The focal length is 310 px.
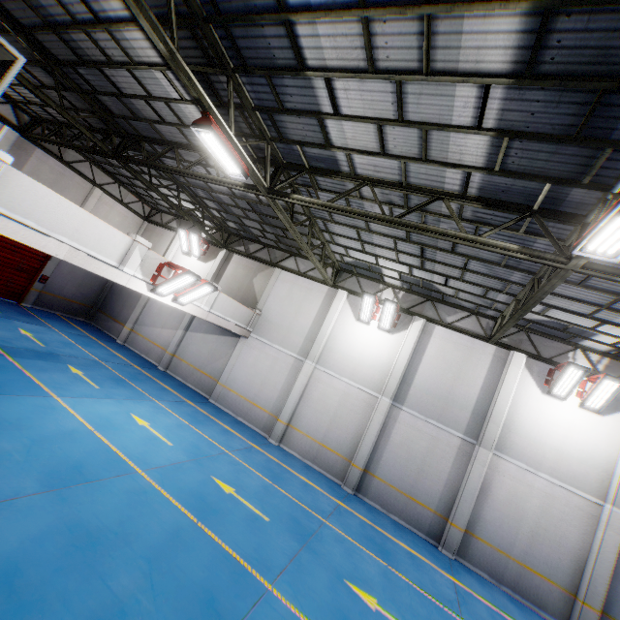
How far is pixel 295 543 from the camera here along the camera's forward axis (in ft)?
25.2

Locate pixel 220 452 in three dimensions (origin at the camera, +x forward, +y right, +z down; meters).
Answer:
(10.75, -3.11, 4.96)

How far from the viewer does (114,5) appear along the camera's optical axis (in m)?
6.59

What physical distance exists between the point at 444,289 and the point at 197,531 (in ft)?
37.9

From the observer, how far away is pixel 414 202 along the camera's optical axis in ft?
27.4

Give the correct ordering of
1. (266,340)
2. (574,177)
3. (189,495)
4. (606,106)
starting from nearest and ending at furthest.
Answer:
(606,106)
(574,177)
(189,495)
(266,340)

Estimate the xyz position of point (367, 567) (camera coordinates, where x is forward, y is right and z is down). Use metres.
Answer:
(8.13, 1.51, 6.75)

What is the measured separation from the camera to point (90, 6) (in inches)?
273

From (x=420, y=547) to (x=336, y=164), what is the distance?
1284 centimetres

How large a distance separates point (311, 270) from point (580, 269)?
39.2ft

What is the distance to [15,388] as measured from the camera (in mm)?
8609

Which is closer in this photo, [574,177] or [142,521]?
[574,177]

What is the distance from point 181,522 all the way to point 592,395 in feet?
44.4

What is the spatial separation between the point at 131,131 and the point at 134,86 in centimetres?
347

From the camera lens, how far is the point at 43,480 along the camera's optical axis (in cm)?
592

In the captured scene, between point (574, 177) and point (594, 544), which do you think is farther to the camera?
point (594, 544)

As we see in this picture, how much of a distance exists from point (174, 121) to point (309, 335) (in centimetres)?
1021

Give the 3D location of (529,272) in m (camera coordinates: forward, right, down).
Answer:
(8.90, 6.30, -1.07)

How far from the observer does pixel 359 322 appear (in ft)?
49.1

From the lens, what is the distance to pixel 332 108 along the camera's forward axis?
21.2 feet

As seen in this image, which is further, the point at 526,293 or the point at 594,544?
the point at 594,544

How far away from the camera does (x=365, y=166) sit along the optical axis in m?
7.82

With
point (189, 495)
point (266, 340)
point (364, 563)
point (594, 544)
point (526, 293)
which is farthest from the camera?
point (266, 340)
